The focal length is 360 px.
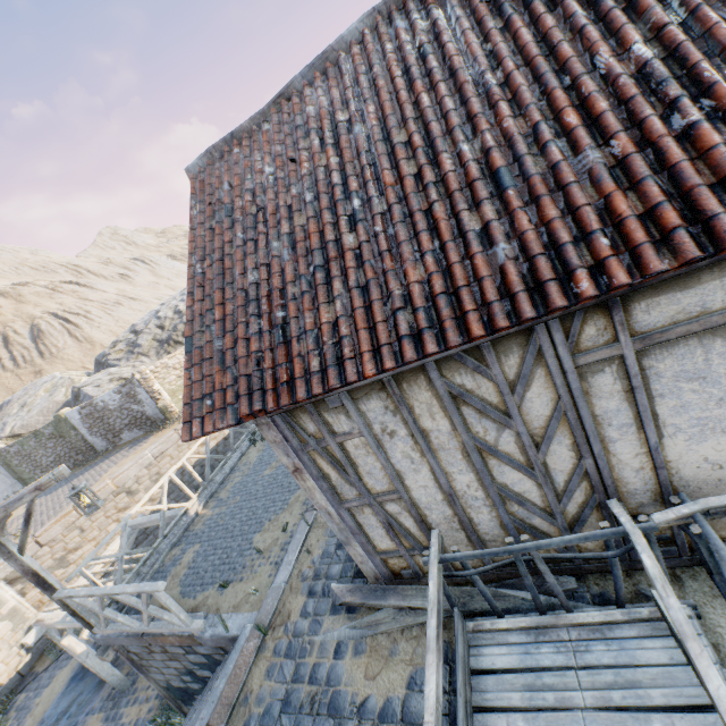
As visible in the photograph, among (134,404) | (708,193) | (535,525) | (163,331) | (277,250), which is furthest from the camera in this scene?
(163,331)

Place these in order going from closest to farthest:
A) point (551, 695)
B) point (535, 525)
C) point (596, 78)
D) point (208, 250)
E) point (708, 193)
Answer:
point (708, 193)
point (596, 78)
point (551, 695)
point (535, 525)
point (208, 250)

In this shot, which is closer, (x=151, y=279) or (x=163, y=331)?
(x=163, y=331)

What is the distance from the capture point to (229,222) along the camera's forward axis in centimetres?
480

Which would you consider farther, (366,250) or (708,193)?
(366,250)

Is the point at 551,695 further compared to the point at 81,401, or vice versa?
the point at 81,401

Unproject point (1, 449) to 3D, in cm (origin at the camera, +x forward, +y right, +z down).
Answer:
(2212, -2202, 529)

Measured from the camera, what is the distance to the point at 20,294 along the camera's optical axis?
2168 inches

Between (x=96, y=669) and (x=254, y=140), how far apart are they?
12.9 m

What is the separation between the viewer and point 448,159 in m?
3.24

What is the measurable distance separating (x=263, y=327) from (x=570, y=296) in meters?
2.86

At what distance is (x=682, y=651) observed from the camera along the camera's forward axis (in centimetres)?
283

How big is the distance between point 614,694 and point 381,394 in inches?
116

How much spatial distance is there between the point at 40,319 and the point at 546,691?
6522cm

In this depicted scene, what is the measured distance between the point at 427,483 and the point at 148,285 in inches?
3336

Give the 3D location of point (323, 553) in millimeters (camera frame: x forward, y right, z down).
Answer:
(5812, -627, 3042)

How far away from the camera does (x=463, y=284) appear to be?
2.84m

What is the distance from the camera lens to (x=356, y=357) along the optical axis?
3.23 meters

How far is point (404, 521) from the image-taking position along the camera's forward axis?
410 centimetres

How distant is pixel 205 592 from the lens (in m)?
6.38

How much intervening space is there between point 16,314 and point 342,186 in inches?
2678

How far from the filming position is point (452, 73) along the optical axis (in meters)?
3.51

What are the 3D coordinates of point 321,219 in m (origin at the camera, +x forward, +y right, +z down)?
(3.95, -0.45, -1.56)
